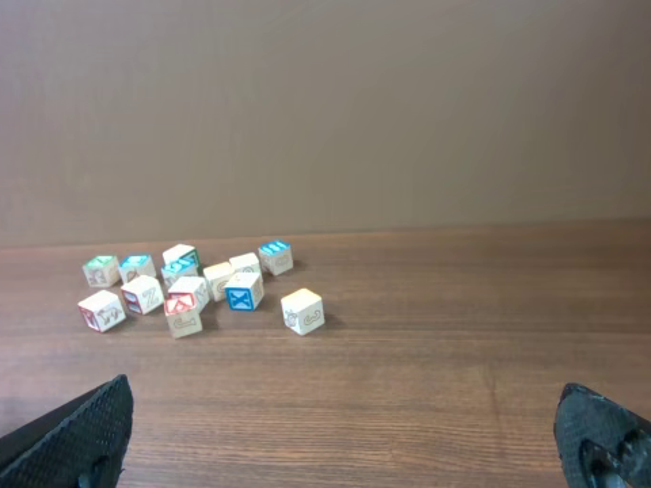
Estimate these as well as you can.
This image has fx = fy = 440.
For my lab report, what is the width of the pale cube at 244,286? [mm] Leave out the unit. 39
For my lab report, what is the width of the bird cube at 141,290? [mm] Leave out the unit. 39
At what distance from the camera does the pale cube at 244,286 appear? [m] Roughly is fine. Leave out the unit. 0.46
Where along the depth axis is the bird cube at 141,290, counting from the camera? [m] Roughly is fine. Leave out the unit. 0.47
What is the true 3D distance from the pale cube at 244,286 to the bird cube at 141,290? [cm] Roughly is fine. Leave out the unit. 12
